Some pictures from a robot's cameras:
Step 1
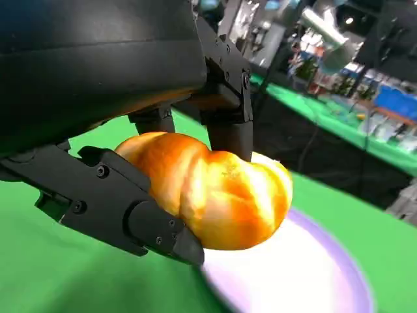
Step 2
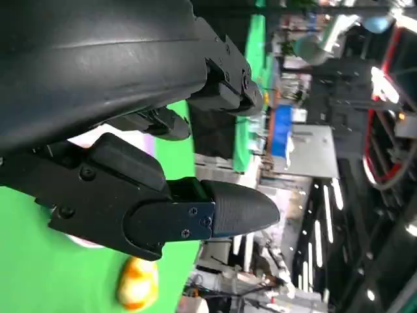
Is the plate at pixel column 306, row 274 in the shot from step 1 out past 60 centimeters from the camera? no
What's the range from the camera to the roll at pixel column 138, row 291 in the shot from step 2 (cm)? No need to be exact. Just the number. 40
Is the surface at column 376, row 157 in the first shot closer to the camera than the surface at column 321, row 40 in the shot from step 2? yes
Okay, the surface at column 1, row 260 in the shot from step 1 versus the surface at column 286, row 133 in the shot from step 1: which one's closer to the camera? surface at column 1, row 260 in the shot from step 1
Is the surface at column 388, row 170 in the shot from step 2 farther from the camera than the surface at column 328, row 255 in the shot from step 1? yes
